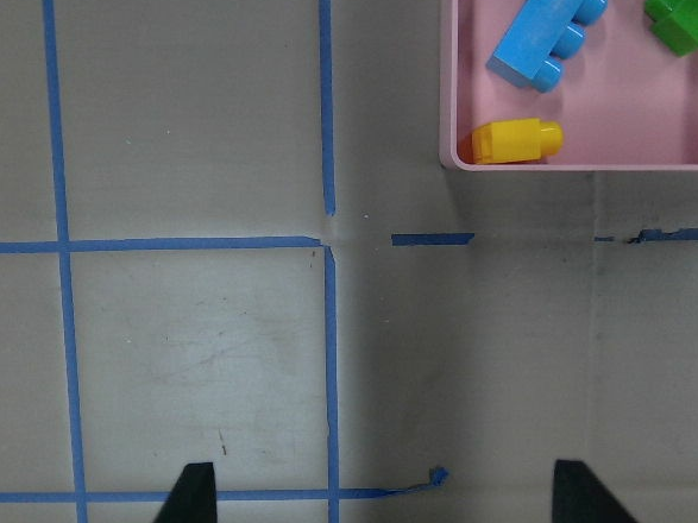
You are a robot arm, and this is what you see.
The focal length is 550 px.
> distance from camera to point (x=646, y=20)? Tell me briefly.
The distance between the lens and point (x=646, y=20) is 18.7 inches.
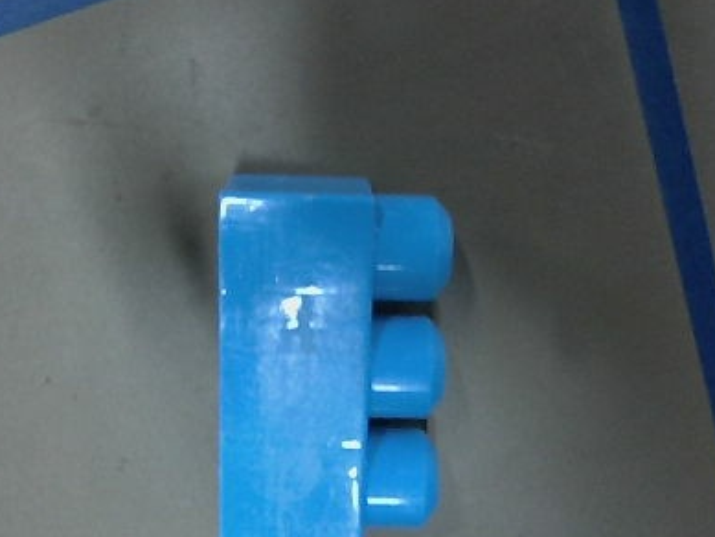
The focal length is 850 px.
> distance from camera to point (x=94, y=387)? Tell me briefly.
The distance between the lens and point (x=94, y=387) is 8.9 inches.
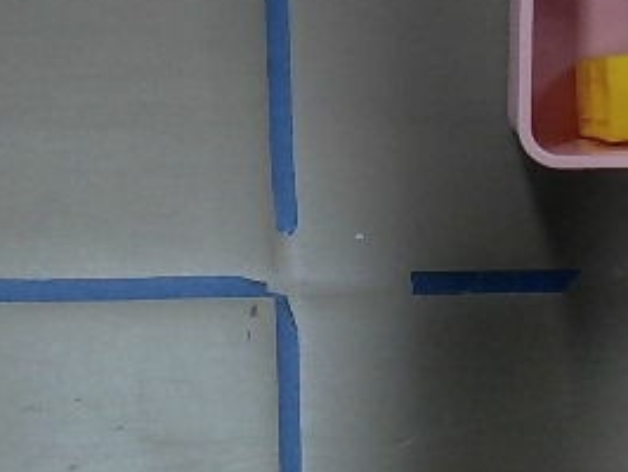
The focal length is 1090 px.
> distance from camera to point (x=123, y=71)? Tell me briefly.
The distance between the lens and point (x=123, y=71) is 19.2 inches.
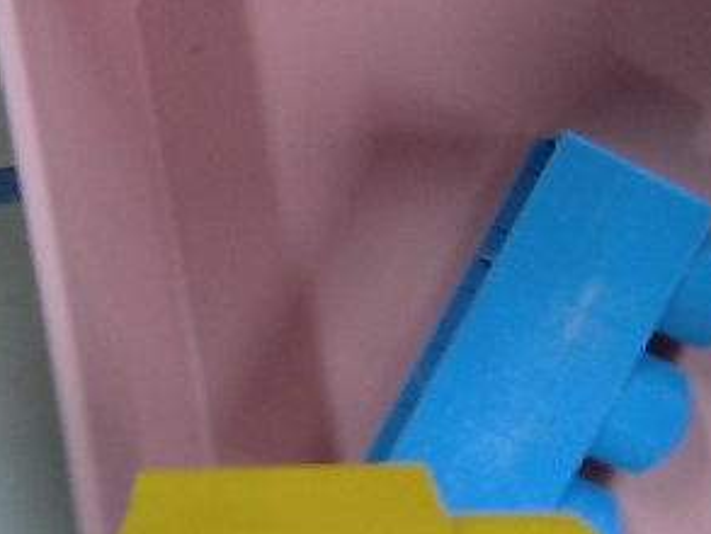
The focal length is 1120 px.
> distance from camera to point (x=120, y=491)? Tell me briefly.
The distance between the lens and point (x=120, y=491) is 7.5 inches.
